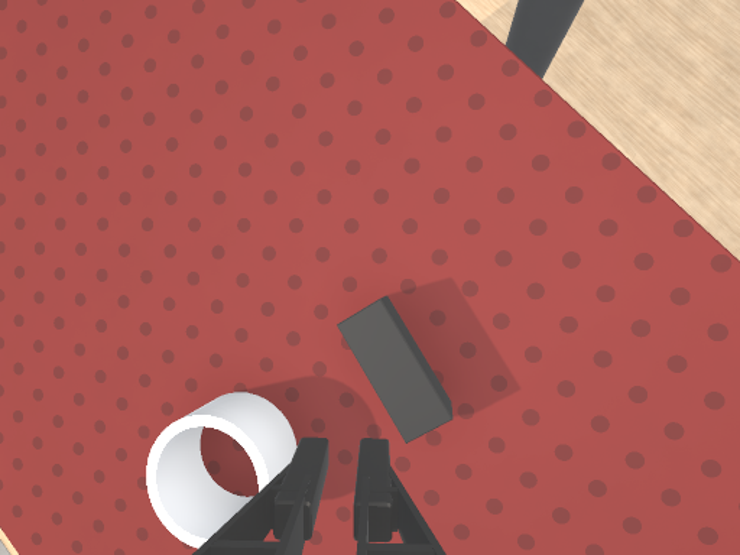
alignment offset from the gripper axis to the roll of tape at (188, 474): left by 13.6 cm, down by 11.4 cm
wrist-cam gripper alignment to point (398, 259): right by 2.4 cm, up by 5.1 cm
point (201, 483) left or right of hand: left
